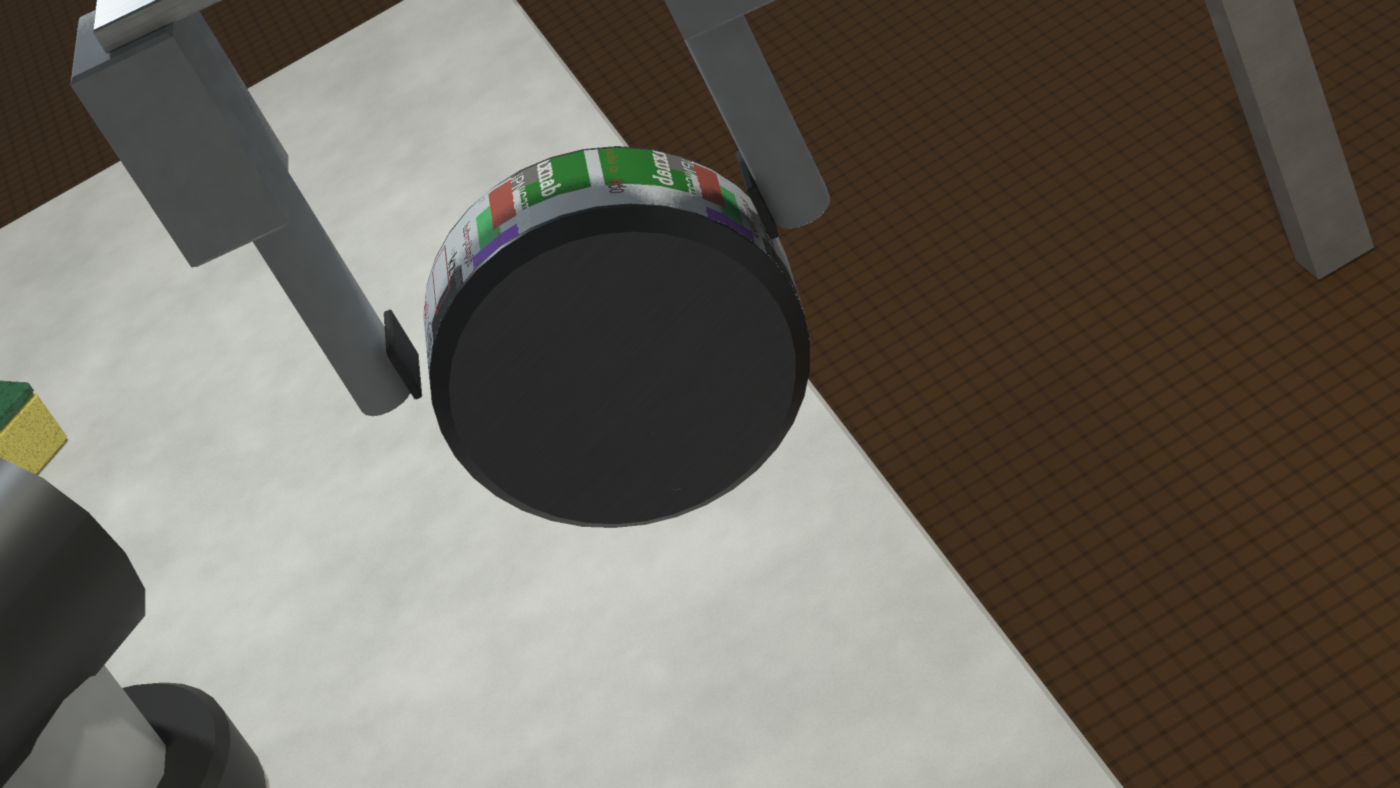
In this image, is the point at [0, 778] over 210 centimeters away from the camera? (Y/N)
N
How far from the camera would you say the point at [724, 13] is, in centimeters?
55.3 centimeters
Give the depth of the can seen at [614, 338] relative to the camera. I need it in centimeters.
59.0 centimeters
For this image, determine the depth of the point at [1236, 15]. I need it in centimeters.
235.3 centimeters
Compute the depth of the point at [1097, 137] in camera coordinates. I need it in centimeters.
285.2 centimeters
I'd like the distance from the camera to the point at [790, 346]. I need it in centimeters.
59.7 centimeters
